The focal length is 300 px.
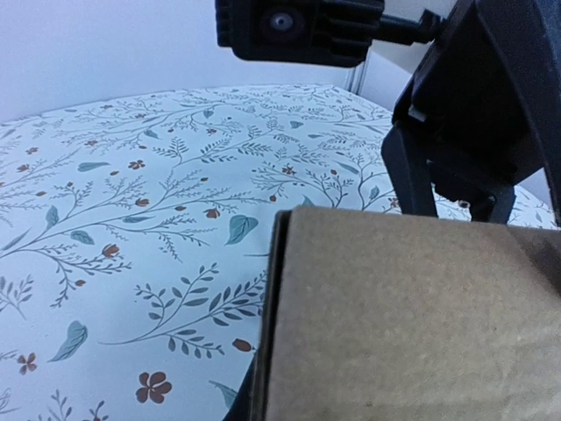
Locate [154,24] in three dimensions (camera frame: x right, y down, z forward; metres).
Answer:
(-0.188, -0.277, 0.372)

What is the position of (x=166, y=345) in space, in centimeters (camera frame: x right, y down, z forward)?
(-5.4, 6.7, 12.7)

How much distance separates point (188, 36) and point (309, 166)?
315 mm

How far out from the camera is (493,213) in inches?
4.02

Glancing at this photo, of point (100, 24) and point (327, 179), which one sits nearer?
point (327, 179)

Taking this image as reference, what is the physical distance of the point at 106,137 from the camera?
0.952ft

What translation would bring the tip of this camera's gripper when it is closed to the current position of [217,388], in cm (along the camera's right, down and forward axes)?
(-2.7, 2.9, 2.2)

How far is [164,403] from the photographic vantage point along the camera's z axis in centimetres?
10.4

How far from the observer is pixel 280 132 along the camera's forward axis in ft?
1.173

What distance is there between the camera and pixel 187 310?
0.146m

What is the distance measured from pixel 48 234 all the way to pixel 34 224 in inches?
0.79

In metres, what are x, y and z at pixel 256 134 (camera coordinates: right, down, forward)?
(-0.025, -0.083, 0.341)

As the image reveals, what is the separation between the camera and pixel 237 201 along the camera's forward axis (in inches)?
9.09

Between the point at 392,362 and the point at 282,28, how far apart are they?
3.77 inches

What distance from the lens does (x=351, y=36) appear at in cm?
8.7

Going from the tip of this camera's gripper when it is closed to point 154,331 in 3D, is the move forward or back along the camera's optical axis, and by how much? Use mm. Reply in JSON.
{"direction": "forward", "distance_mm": 40}

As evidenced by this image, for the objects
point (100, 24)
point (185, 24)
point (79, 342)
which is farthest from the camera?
point (185, 24)

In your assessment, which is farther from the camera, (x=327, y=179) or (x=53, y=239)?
(x=327, y=179)

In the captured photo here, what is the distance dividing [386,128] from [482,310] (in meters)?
0.448

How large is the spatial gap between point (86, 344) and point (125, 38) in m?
0.422

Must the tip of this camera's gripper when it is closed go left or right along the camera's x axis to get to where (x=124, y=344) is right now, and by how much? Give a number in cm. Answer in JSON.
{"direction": "left", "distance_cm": 7.5}

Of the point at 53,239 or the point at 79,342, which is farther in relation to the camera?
the point at 53,239

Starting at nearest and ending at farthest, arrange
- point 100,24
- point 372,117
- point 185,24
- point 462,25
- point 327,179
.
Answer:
1. point 462,25
2. point 327,179
3. point 100,24
4. point 185,24
5. point 372,117

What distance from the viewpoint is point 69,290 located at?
5.41 inches

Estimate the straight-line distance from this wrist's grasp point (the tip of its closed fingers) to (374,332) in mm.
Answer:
61

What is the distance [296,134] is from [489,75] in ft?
0.949

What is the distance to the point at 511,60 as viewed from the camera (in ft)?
0.160
